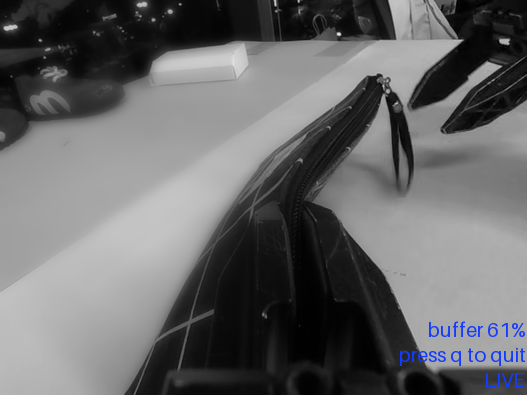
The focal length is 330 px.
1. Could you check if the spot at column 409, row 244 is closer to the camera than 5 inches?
nope
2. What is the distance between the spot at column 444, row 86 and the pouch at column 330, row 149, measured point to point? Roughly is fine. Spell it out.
seven inches
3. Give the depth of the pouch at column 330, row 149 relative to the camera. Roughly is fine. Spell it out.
five inches
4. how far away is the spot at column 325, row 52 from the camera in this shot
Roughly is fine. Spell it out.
twenty-five inches
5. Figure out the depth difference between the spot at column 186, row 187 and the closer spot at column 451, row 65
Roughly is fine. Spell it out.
two inches
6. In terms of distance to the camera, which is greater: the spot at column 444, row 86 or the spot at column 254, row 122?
the spot at column 254, row 122
